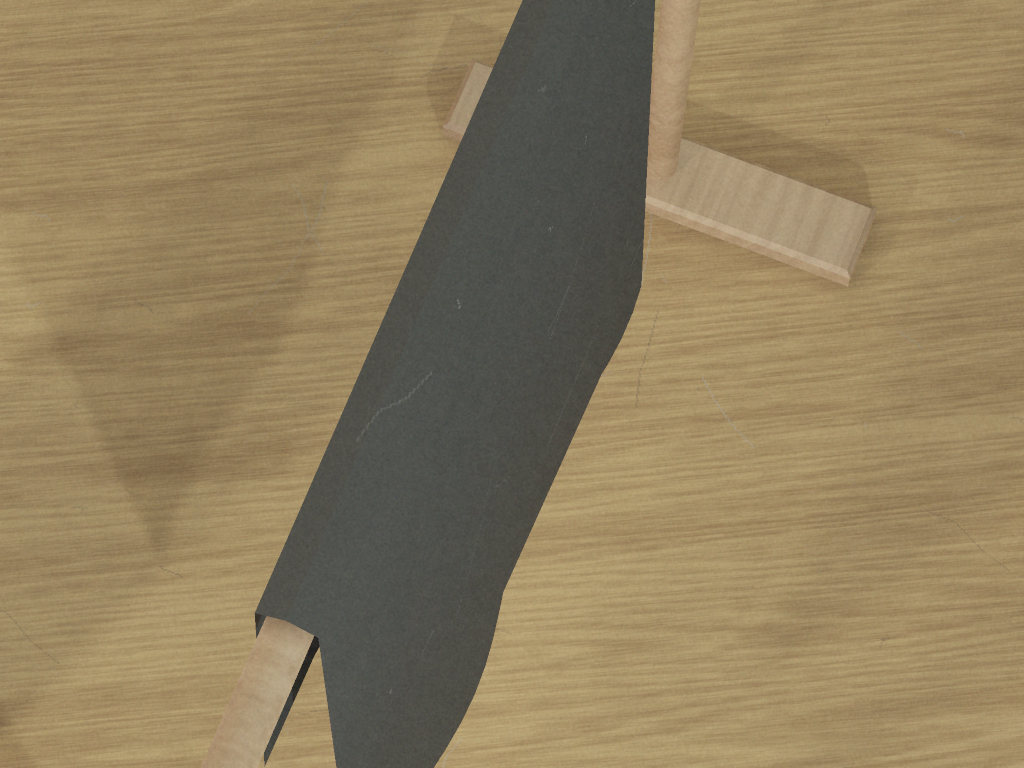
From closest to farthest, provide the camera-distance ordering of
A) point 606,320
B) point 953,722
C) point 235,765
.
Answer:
1. point 235,765
2. point 606,320
3. point 953,722

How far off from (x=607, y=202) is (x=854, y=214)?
10.52 inches

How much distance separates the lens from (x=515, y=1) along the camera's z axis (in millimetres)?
1486

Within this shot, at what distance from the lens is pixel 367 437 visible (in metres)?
0.99

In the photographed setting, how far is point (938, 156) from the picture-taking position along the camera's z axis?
1.47 metres

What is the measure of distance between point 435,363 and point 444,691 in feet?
0.86

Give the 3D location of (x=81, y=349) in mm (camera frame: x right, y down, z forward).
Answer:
(-156, -13, 1437)

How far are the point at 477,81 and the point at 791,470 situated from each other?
0.19m

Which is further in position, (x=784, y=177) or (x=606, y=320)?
(x=784, y=177)

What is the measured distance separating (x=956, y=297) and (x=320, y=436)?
9.39 inches

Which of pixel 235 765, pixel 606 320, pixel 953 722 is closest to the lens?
pixel 235 765

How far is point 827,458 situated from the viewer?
56.18 inches

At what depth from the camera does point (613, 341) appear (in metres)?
1.33

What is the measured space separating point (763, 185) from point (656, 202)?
0.04m

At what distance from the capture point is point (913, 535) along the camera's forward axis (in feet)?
4.65

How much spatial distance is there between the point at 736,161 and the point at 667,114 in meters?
0.07

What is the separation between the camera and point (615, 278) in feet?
4.19

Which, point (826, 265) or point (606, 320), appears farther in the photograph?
point (826, 265)

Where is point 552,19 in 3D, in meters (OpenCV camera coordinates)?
(0.011, -0.095, 1.028)

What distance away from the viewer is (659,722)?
1.39 m

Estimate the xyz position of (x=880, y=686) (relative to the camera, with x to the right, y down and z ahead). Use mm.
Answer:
(130, 107, 1399)

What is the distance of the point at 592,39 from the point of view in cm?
105.7

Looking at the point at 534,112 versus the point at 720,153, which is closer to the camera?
the point at 534,112
